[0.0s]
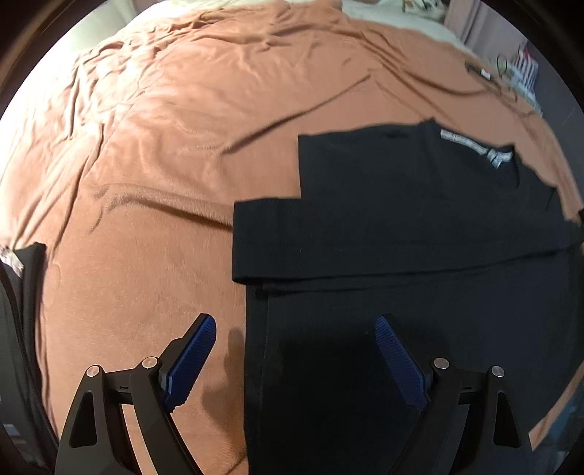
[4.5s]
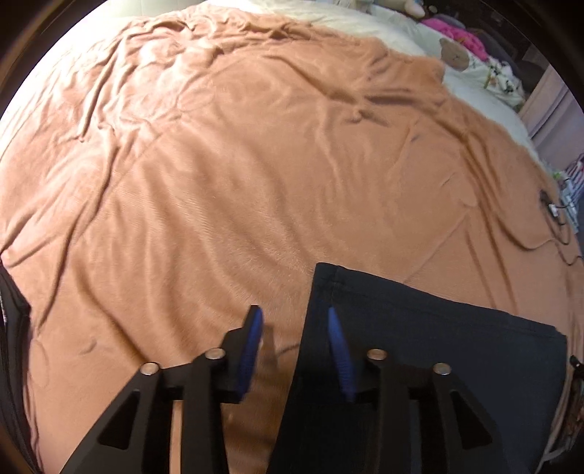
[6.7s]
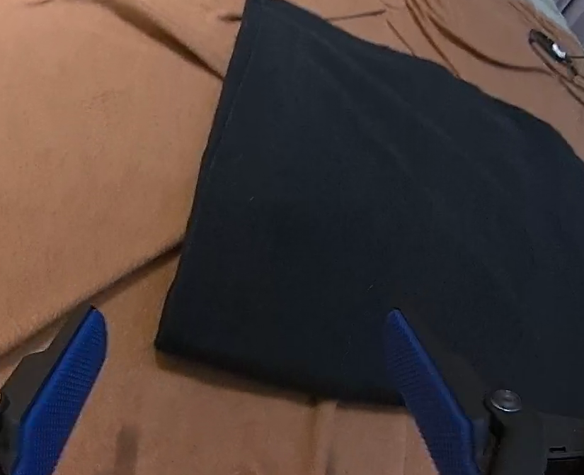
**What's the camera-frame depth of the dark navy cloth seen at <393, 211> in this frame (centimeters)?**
27.1

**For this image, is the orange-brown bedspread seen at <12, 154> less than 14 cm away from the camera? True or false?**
false

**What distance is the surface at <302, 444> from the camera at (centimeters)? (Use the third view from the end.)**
10.4

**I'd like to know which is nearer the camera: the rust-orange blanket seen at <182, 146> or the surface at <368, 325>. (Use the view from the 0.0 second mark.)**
surface at <368, 325>

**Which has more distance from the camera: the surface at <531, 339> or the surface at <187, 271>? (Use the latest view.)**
surface at <531, 339>

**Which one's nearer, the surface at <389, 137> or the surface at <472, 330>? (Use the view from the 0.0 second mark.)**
surface at <472, 330>

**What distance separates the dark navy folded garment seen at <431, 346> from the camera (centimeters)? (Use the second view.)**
13.8

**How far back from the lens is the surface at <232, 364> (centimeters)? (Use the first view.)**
12.8

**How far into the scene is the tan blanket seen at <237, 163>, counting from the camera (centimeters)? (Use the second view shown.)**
20.4

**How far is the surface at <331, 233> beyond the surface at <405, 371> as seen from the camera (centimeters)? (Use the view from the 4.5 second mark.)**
12.2

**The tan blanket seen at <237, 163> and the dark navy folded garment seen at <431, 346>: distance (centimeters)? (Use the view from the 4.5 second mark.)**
23.6

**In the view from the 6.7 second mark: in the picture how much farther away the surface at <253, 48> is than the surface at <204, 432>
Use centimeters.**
13.8

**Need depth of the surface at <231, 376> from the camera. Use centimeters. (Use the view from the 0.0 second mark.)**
12.5

